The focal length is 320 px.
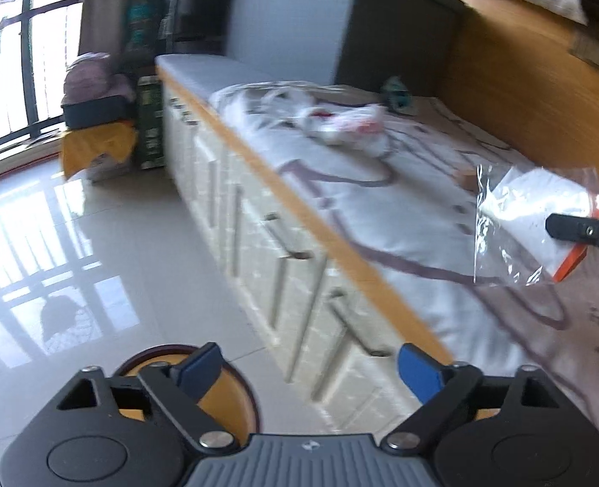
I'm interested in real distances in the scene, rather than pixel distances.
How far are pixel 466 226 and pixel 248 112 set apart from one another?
32.8 cm

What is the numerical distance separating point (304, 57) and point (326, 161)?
0.443 m

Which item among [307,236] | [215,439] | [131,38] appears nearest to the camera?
[215,439]

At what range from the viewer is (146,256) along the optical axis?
3.057ft

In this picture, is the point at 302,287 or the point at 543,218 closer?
the point at 543,218

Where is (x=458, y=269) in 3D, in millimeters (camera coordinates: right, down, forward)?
(133, 20, 241)

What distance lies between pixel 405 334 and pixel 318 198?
0.153 metres

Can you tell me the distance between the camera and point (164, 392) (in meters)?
0.075

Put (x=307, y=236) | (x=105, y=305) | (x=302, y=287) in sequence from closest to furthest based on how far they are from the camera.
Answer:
(x=307, y=236) < (x=302, y=287) < (x=105, y=305)

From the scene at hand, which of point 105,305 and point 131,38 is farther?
point 131,38

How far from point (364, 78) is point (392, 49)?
0.102 metres

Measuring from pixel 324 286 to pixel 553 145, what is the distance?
624 millimetres

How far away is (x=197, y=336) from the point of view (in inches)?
29.65

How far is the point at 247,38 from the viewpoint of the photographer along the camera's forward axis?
0.831 m

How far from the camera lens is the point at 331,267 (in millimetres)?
386

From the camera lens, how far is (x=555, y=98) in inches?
18.98

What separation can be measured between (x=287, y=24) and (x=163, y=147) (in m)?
0.854

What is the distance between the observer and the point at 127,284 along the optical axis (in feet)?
2.744

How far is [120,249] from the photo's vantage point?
0.938 metres

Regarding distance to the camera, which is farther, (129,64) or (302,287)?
(129,64)

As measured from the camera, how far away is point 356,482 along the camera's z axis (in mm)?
44

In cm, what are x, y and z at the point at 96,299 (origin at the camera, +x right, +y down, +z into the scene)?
(-59.1, 14.9, 77.3)

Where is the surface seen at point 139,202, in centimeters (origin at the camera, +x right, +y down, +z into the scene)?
(-63.2, -17.4, 114.0)
